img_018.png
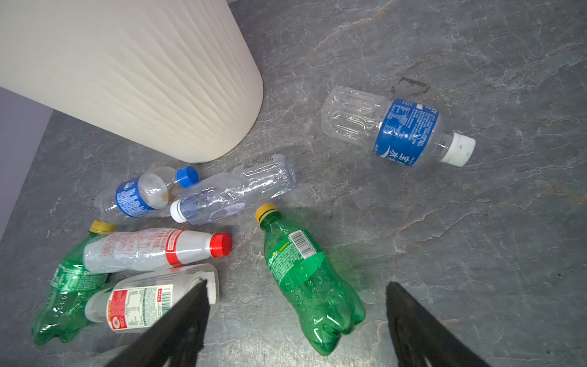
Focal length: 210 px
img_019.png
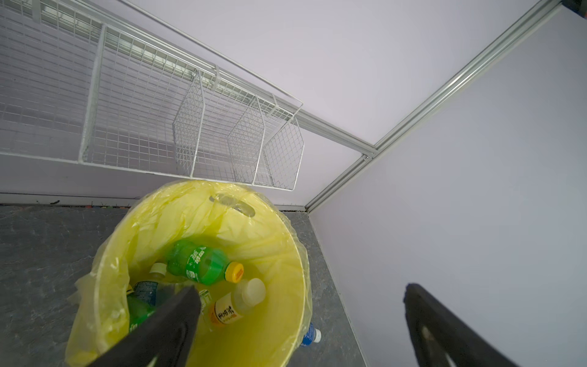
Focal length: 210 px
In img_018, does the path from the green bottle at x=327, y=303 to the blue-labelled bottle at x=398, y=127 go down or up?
Up
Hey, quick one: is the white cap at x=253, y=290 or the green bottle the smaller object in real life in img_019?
The white cap
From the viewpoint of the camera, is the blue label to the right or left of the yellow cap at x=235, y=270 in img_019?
Left
